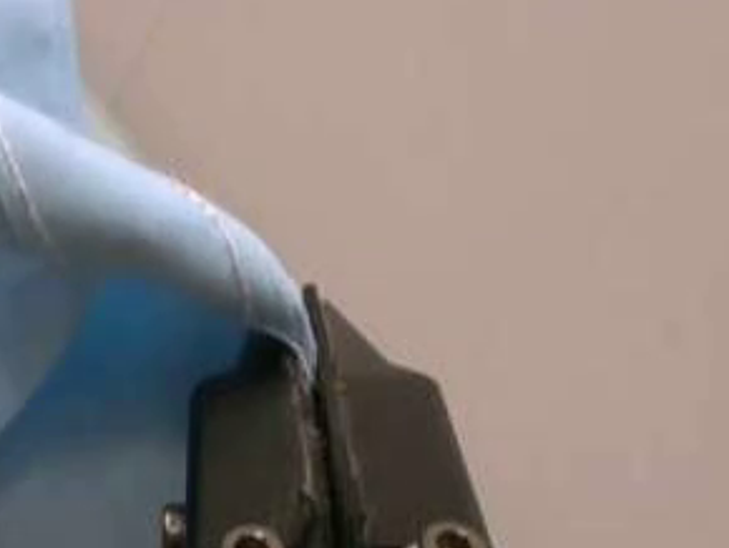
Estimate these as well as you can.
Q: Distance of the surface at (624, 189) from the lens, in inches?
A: About 22.4 inches
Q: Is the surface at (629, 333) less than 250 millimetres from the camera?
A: No
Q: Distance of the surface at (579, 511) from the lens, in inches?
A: About 22.8 inches
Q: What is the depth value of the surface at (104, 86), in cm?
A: About 66.6 centimetres
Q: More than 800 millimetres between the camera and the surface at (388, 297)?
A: No
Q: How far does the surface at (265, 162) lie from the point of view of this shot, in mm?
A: About 632 millimetres
